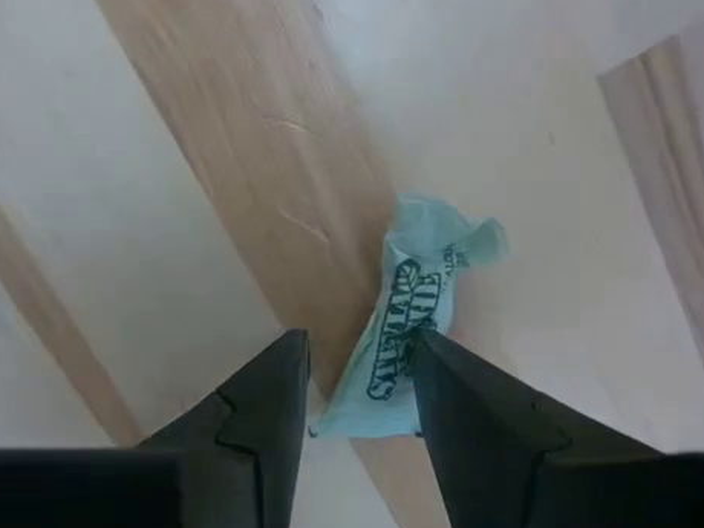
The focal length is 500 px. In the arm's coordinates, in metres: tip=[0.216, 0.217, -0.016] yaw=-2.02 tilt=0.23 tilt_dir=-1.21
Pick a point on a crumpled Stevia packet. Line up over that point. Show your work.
Crumpled Stevia packet: at (410, 316)
Spot straight below the gripper: (360, 348)
Error right in the picture ~ 0.010 m
Error up in the picture ~ 0.008 m
Picture right, in the arm's axes = (cos(yaw), sin(yaw)) = (cos(-2.02), sin(-2.02)) = (-0.434, -0.901)
Picture up, in the arm's axes = (-sin(yaw), cos(yaw)) = (0.901, -0.434)
Move = error right * picture right + error up * picture up = 0.010 * (-0.434, -0.901) + 0.008 * (0.901, -0.434) = (0.003, -0.012) m
New position = tip + move = (0.216, 0.217) + (0.003, -0.012) = (0.219, 0.205) m
Distance to move = sqrt(0.003**2 + (-0.012)**2) = 0.012 m
Lined up already (within 0.02 m)? 0.012 < 0.02, so yes
